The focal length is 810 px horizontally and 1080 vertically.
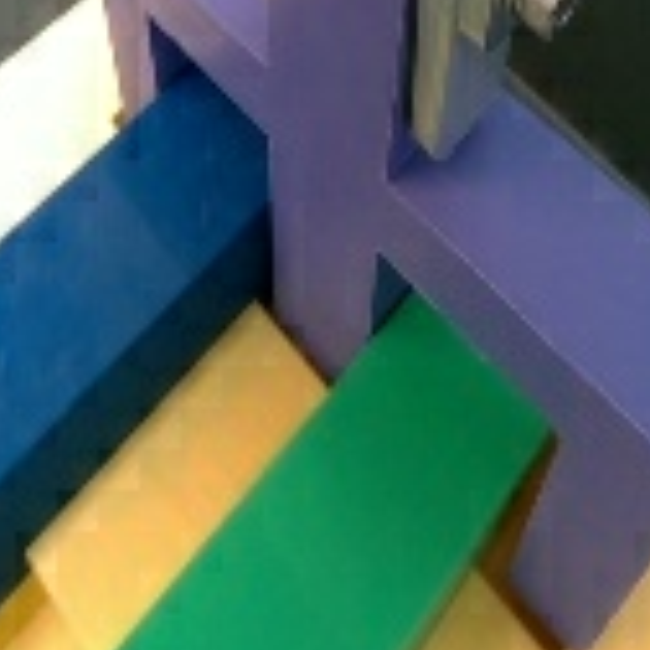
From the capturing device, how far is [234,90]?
174 mm

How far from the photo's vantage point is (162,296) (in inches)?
7.03

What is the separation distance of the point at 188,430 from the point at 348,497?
0.050 m

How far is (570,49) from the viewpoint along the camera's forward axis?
28.8cm

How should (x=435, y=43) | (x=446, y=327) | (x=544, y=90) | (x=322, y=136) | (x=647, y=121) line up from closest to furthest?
1. (x=435, y=43)
2. (x=322, y=136)
3. (x=446, y=327)
4. (x=647, y=121)
5. (x=544, y=90)

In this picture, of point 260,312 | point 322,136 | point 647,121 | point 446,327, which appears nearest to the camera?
point 322,136

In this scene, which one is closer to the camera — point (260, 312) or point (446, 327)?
point (446, 327)

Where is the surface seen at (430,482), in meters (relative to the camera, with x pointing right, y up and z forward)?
(0.021, -0.023, 0.164)

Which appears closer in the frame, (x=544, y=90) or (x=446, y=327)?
(x=446, y=327)

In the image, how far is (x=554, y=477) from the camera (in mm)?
154

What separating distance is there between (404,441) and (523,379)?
3.0 centimetres

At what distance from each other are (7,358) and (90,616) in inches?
1.80

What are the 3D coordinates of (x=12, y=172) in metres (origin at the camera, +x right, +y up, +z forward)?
(-0.087, 0.032, 0.222)

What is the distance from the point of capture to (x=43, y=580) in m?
0.183

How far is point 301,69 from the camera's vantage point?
0.486 feet

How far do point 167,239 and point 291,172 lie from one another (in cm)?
3.2

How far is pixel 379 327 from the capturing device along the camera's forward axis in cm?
17.8

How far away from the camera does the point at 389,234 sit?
154mm

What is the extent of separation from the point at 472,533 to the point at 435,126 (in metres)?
0.062

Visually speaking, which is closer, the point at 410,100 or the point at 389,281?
the point at 410,100

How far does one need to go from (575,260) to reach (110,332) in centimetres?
9.7

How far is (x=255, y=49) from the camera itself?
16.0 cm

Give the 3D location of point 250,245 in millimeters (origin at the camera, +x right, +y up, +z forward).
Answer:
(-18, 15, 192)
